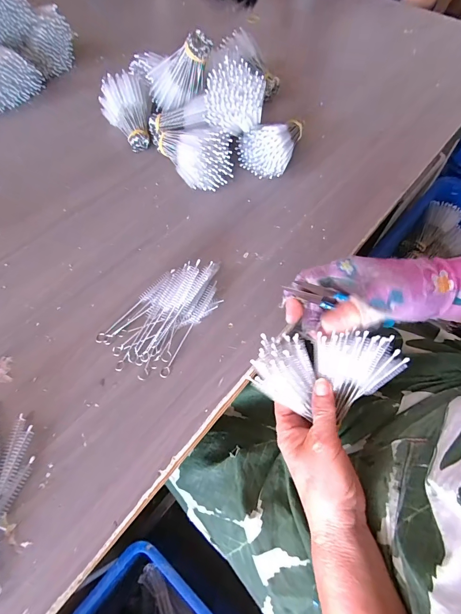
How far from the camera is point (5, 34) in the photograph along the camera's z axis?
52.9 centimetres

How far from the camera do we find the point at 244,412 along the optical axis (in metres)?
0.411

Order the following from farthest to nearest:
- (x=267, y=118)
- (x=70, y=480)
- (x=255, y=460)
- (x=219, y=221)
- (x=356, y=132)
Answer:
(x=267, y=118) > (x=356, y=132) > (x=219, y=221) > (x=255, y=460) > (x=70, y=480)

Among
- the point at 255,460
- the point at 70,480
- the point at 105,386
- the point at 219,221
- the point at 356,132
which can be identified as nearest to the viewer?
the point at 70,480

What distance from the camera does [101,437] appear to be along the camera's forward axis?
11.77 inches

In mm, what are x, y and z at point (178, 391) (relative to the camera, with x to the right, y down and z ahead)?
(-51, 83, 323)

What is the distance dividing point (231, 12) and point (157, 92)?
0.498 m

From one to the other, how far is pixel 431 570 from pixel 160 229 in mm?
408

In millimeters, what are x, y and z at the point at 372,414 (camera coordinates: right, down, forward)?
(158, 120, 366)

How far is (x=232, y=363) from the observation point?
13.32 inches

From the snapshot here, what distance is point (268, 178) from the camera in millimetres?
473

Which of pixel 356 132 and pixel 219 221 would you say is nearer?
pixel 219 221

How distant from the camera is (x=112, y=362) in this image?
1.095ft

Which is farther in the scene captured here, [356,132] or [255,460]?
[356,132]

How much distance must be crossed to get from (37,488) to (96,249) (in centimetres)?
26.2

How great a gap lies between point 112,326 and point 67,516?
17.4 centimetres

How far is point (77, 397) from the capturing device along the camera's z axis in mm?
317

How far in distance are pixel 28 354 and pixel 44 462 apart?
0.110 m

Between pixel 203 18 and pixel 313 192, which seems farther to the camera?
pixel 203 18

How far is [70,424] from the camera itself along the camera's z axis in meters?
0.305

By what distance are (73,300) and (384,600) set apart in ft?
1.277

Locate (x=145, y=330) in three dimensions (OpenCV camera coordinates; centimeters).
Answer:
(-9.1, 2.5, 35.3)

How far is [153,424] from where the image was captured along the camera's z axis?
0.305 m
